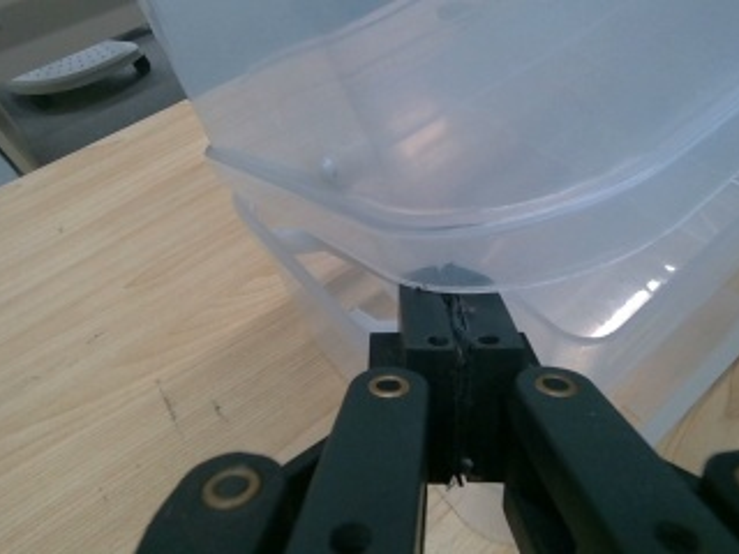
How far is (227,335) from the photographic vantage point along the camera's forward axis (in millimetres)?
294

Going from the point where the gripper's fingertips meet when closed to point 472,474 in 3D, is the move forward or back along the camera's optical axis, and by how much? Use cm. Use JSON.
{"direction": "back", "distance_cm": 3.0}

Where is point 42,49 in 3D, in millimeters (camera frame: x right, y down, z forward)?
(-753, -525, 1176)

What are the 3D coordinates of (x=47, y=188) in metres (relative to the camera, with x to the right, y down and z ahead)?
(-0.256, -0.071, 0.407)

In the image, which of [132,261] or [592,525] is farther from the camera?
[132,261]

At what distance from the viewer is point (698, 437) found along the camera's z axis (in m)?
0.222

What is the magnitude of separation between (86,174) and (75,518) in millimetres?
276

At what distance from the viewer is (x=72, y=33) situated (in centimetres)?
119.3

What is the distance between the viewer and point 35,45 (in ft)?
3.822

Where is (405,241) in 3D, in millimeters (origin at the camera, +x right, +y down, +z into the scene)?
(8, -8, 110)

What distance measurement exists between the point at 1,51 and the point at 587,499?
57.69 inches

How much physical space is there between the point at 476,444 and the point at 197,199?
337mm

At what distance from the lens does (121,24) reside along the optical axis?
124.1cm

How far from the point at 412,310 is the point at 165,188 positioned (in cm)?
34.4

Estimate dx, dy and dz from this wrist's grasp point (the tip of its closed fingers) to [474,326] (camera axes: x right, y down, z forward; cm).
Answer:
(0.4, 0.2, -2.5)

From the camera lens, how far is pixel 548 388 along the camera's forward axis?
0.236 feet

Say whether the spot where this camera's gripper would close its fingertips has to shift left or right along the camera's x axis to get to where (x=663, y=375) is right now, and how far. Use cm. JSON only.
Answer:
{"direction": "right", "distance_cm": 13.3}

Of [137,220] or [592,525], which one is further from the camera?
[137,220]

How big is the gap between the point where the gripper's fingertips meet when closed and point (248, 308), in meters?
0.211

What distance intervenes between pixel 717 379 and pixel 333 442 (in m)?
0.250

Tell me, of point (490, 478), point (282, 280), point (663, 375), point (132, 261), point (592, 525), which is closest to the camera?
point (592, 525)

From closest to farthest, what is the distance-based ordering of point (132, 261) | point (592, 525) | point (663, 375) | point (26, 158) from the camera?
point (592, 525) → point (663, 375) → point (132, 261) → point (26, 158)

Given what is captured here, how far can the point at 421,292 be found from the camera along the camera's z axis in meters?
0.106

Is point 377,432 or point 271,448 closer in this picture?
point 377,432

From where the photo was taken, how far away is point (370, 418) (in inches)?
2.60

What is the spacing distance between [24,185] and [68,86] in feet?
4.939

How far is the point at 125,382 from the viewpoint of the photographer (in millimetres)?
285
